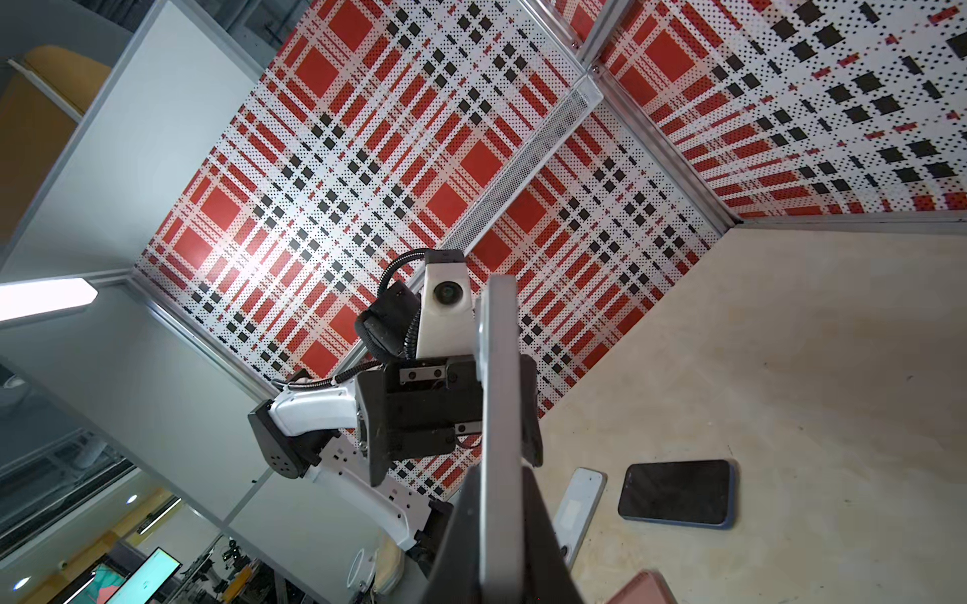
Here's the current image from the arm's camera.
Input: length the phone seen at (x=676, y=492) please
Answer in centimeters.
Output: Around 14.1 cm long.
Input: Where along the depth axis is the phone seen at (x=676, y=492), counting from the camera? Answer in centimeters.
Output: Close to 40.5 cm.
